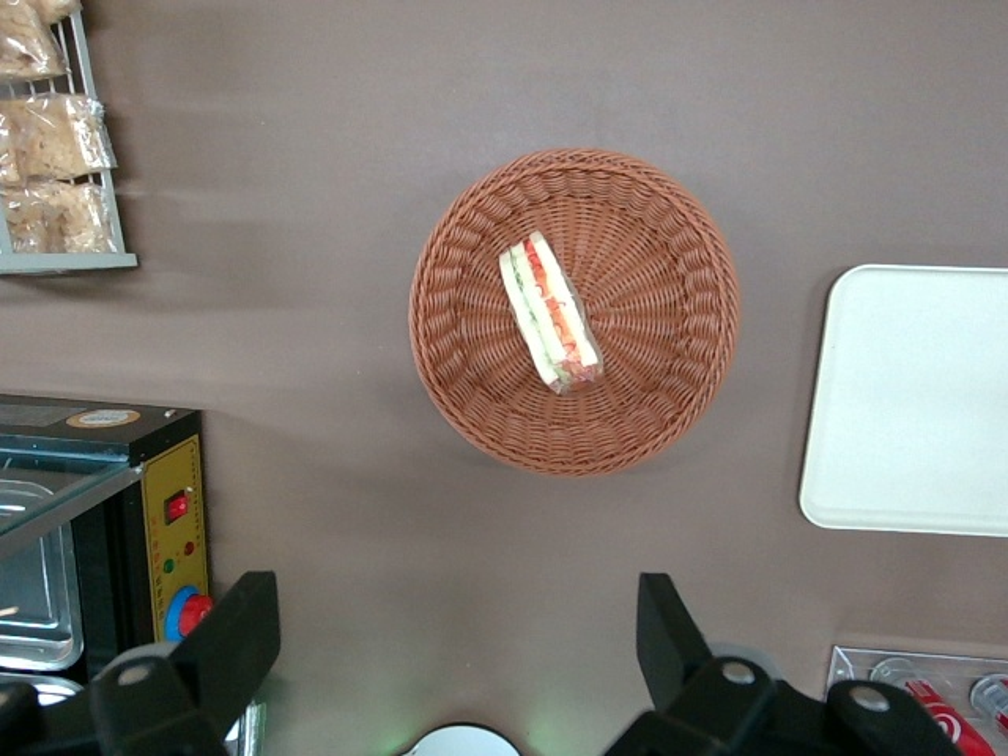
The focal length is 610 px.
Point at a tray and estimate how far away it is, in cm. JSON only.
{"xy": [914, 403], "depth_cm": 59.5}
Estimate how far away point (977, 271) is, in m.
0.564
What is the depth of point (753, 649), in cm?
66.6
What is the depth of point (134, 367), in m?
0.639
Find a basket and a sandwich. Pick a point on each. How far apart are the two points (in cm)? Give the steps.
Basket: at (662, 235), depth ~ 56.0 cm
Sandwich: at (552, 311), depth ~ 50.5 cm
Difference in the image plane ~ 13.0 cm
Depth difference = 56.0 - 50.5 = 5.5 cm
Distance = sqrt(difference in the image plane**2 + depth difference**2) = sqrt(13.0**2 + 5.5**2) = 14.1 cm
